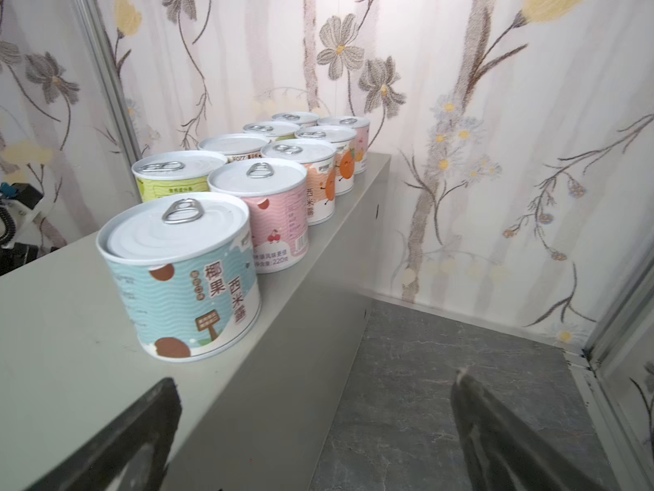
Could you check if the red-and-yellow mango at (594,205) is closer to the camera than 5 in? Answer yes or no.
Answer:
Not in view.
What's the distance to the pink can at (273,221) from the camera position (inches)?
Answer:
7.6 in.
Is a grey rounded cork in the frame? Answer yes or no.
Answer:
No.
Okay, point (94,405) versus point (429,267): which one's closer to the camera?
Answer:
Point (94,405).
Please compute the straight-line distance between point (88,452) and point (377,462). (Unit: inches)
Answer:
18.3 in.
